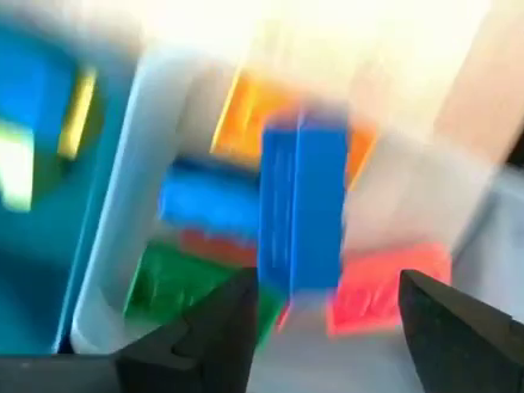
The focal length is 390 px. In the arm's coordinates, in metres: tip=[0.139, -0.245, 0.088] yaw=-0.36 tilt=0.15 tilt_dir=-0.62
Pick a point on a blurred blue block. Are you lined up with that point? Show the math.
Blurred blue block: pixel (302, 204)
Spot straight below the gripper: (304, 249)
Error right in the image ≈ -0.001 m
Error up in the image ≈ 0.016 m
Image right, in the arm's axes = (cos(yaw), sin(yaw)) = (cos(-0.36), sin(-0.36)) = (0.936, -0.352)
Image up, in the arm's axes = (-sin(yaw), cos(yaw)) = (0.352, 0.936)
Move = error right × image right + error up × image up = -0.001 × (0.936, -0.352) + 0.016 × (0.352, 0.936) = (0.005, 0.015) m
Target = tip + move = (0.139, -0.245) + (0.005, 0.015) = (0.144, -0.230) m
Distance to move = √(0.005² + 0.015²) = 0.016 m
Lined up (within 0.02 m)? 0.016 < 0.02, so yes
